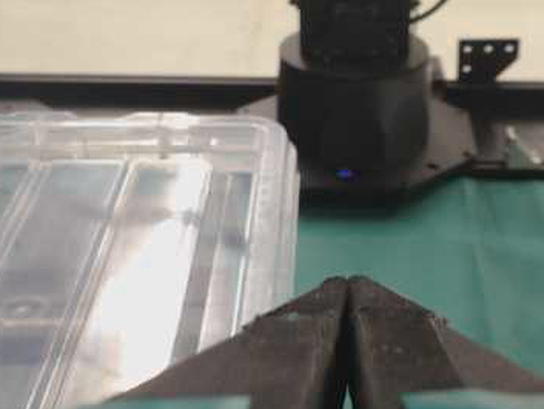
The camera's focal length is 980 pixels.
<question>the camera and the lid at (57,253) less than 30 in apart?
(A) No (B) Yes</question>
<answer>B</answer>
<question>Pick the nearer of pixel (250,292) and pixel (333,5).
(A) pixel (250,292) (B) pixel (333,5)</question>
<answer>A</answer>
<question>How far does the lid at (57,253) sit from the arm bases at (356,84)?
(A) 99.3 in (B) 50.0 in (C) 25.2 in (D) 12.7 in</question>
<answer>D</answer>
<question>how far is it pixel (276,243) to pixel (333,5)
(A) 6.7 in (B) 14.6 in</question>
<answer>B</answer>
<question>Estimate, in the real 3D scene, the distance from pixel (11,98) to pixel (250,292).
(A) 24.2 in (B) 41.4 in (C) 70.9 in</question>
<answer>A</answer>
